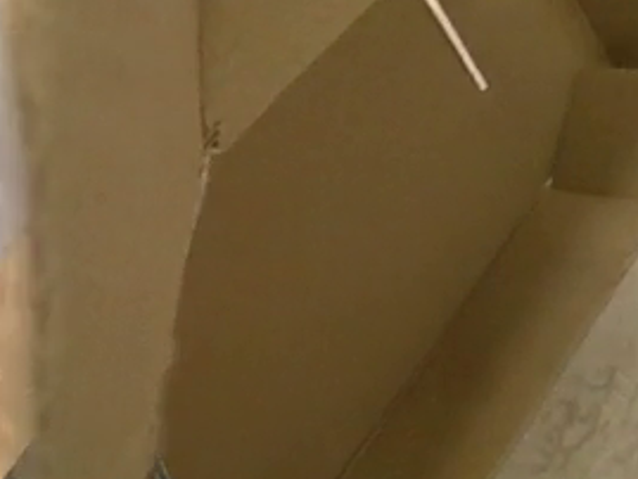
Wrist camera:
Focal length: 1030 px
Please give distance of point (527,190) from point (627,254). Measure in mm. Roughly is fine.

Looks like 49 mm.

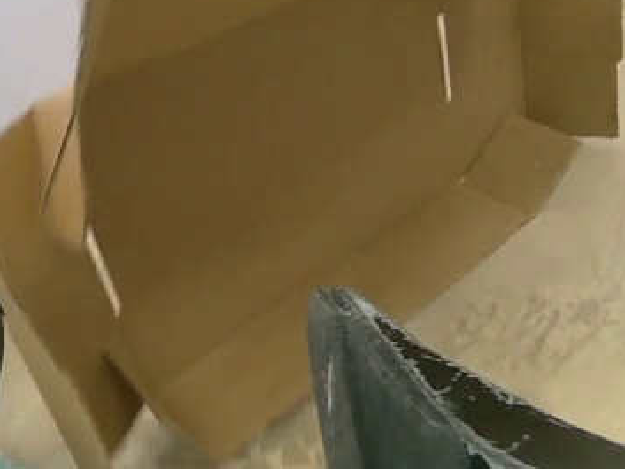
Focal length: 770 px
Please give distance of point (590,310) from point (177,238). Measure in mm. Roughly is fine.

Looks like 233 mm.

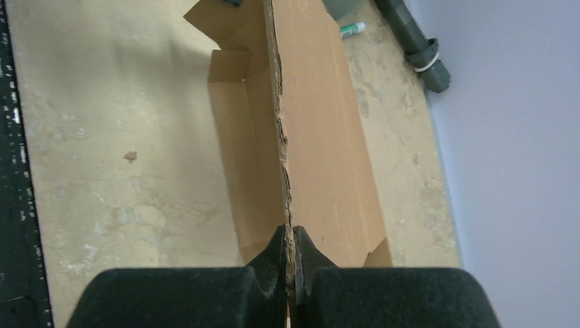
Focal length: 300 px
Please give distance of point (376,129) from point (137,67). Measure in mm. Roughly is fine.

Looks like 427 mm.

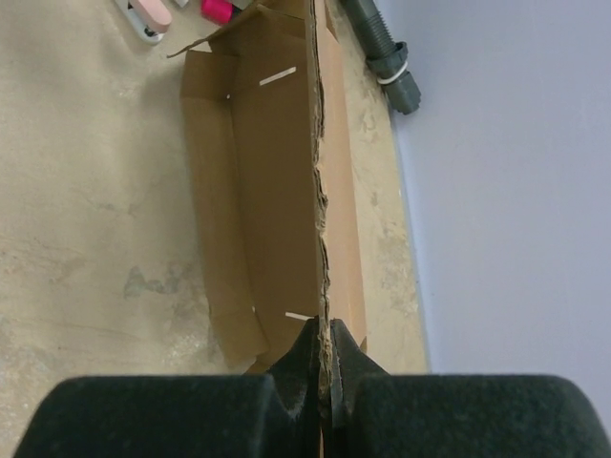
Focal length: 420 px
Please give distance of point (27,164) from point (24,390). Measure in mm. Roughly is fine.

Looks like 202 mm.

